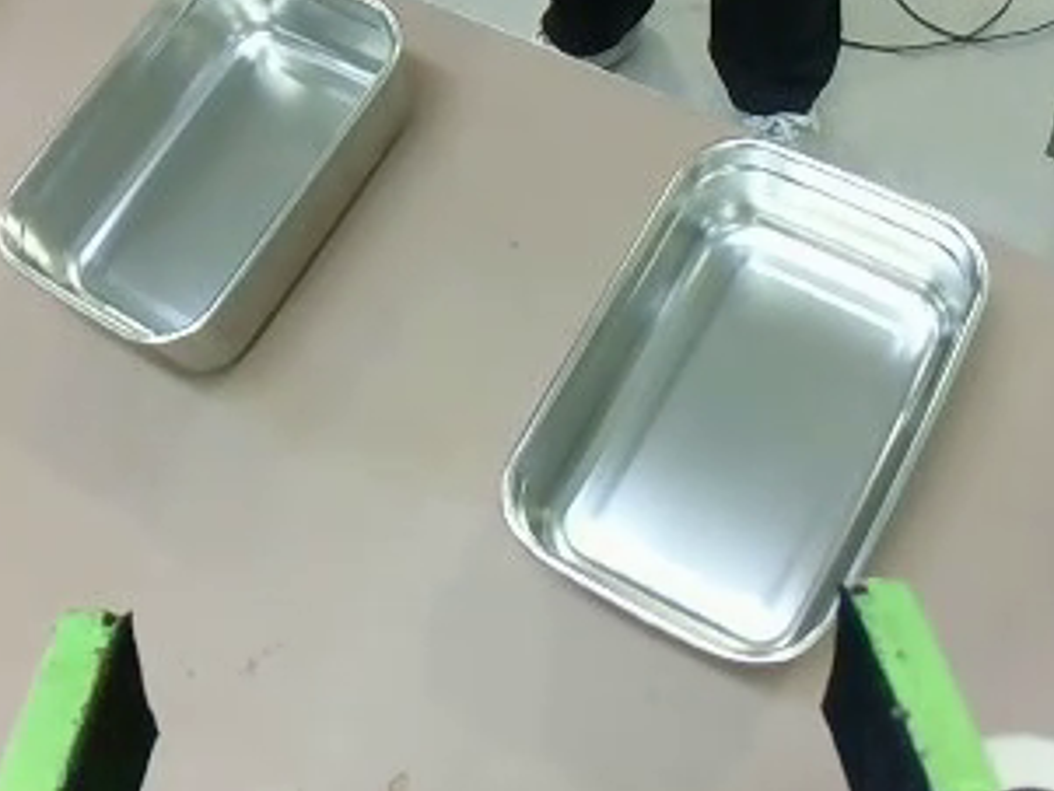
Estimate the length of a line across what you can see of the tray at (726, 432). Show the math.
True span ≈ 13.5 cm
Edges: (593, 318), (903, 473)
Apparent span = √((903 - 593)² + (473 - 318)²) = 347 px
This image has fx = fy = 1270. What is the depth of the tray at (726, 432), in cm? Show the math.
Depth = focal length · true span / apparent span = 1270 · 13.5 / 347 = 49.4 cm
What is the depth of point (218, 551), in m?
0.519
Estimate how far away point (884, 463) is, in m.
0.463
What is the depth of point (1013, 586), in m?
0.438
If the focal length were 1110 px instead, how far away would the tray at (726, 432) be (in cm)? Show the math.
Depth = focal length · true span / apparent span = 1110 · 13.5 / 347 = 43.2 cm
